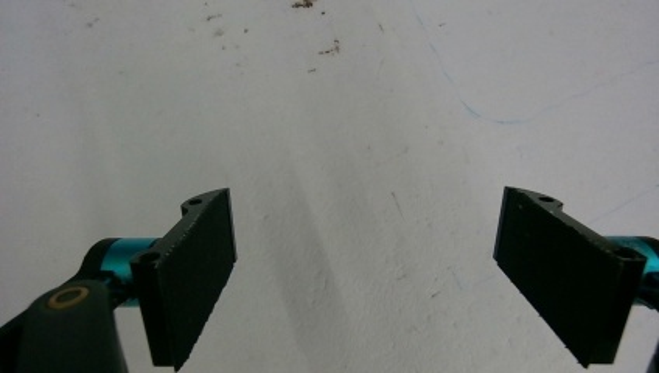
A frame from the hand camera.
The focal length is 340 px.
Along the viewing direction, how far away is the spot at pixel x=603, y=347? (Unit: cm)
7 cm

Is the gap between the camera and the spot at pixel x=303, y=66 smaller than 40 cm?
yep

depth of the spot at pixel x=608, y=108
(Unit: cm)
21 cm

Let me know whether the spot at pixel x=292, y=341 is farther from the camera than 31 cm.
nope

